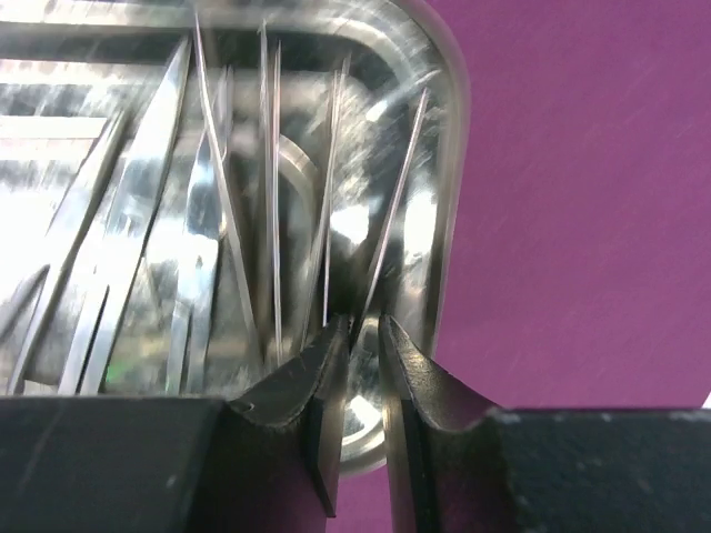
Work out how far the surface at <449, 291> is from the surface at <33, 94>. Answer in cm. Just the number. 13.2
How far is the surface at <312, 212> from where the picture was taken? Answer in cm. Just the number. 13.9
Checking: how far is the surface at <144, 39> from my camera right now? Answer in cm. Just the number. 10.8
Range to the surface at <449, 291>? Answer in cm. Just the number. 15.5
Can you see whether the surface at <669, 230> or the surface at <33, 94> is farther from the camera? surface at <669, 230>
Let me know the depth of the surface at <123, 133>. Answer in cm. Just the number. 11.6
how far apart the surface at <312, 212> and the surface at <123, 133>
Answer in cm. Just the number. 5.6
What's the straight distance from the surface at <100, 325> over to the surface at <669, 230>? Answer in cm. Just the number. 20.4
